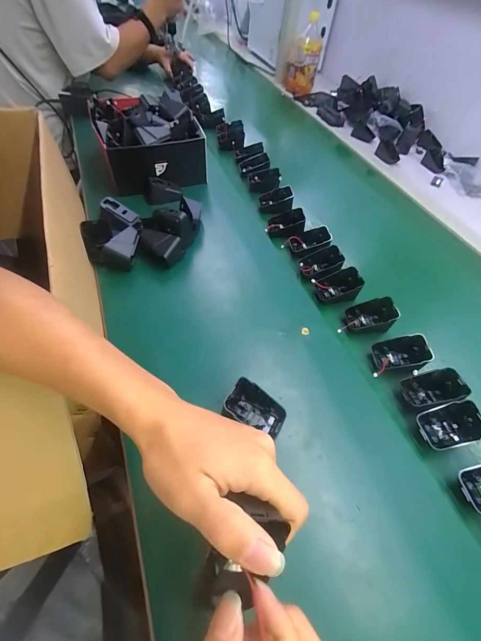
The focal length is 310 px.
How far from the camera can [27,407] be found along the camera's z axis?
0.887 feet

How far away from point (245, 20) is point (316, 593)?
205.6 cm

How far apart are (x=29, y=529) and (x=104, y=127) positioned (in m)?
0.640

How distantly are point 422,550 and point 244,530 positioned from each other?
0.270 m

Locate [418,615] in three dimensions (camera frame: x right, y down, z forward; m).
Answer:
(0.157, 0.260, 0.264)

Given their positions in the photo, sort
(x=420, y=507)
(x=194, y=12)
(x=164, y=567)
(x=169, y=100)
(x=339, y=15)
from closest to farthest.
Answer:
(x=420, y=507), (x=164, y=567), (x=169, y=100), (x=339, y=15), (x=194, y=12)

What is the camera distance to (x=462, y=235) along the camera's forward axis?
695mm

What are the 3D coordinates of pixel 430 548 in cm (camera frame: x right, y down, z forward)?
(19.4, 23.4, 30.8)

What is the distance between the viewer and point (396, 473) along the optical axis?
13.31 inches

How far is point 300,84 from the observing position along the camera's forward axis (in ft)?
3.640

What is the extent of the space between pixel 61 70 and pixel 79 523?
3.786 feet

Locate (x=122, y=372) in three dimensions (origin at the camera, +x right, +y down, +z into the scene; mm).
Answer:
(-84, 38, 223)

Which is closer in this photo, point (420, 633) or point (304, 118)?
point (420, 633)

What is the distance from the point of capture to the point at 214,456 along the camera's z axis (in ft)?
0.605

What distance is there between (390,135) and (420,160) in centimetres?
13.0

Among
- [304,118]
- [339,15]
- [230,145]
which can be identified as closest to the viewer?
[230,145]

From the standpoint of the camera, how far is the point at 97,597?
35.4cm

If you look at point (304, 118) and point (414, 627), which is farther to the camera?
point (304, 118)

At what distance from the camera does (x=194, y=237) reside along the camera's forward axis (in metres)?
0.557

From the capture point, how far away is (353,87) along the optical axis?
1069mm

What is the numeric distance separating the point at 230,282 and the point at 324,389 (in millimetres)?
221

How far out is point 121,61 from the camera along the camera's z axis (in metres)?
0.948

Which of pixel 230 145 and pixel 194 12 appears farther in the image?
pixel 194 12
